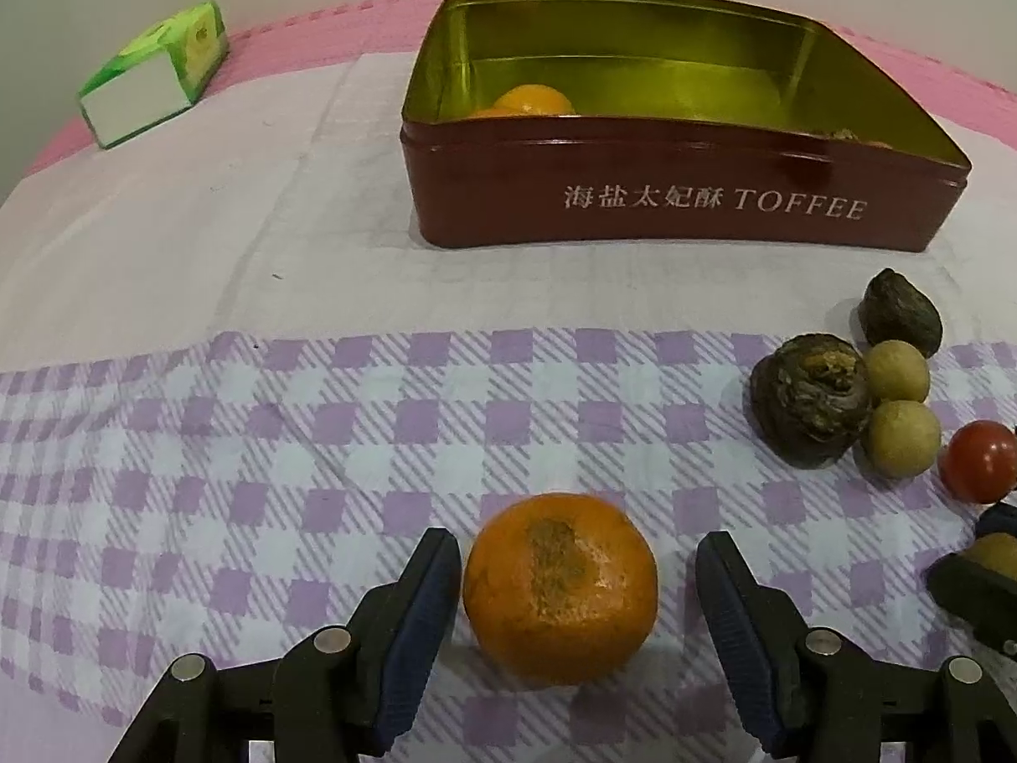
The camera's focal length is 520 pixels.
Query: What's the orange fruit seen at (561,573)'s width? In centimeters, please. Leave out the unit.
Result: 4.0
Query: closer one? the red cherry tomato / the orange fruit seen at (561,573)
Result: orange fruit
